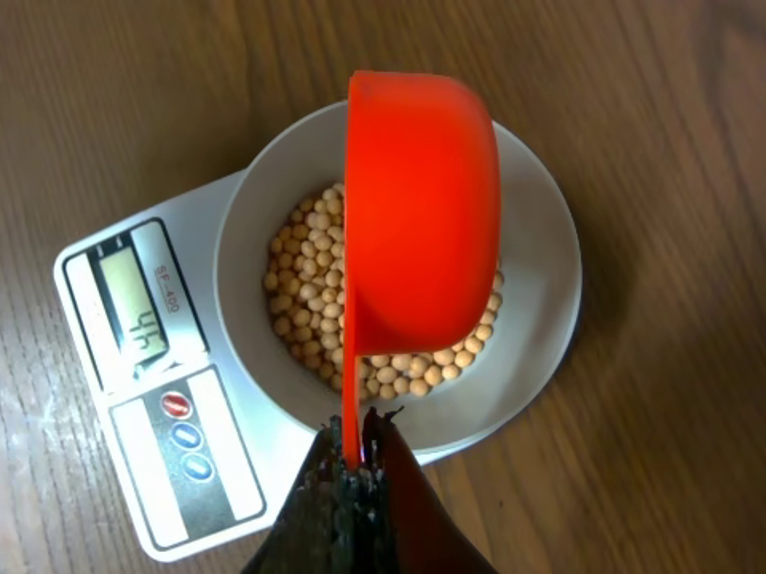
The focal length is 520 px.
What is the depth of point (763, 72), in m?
0.256
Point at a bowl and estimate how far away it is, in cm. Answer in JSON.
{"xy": [446, 420], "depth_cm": 17.5}
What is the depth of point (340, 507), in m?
0.070
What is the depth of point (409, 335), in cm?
10.0
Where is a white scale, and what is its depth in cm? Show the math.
Pixel: (208, 447)
Edge pixels: (143, 212), (245, 533)
Apparent size = √((245 − 143)² + (533 − 212)²) = 337 px
Physical size ≈ 15.0 cm
Distance from the camera = focal length × physical size / apparent size = 520 × 15.0 / 337 = 23.1 cm
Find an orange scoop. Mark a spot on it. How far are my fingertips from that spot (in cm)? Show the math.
Where the fingertips would meet: pixel (341, 474), depth ≈ 9.5 cm
Orange scoop: pixel (420, 161), depth ≈ 9.5 cm
Forward = object depth − fingertip depth = 9.5 − 9.5 = 0.0 cm
Right of the fingertips ≈ 1.4 cm
Down from the fingertips ≈ -5.7 cm
Distance = √(forward² + right² + down²) = √(0.0² + 1.4² + (-5.7)²) = 5.9 cm
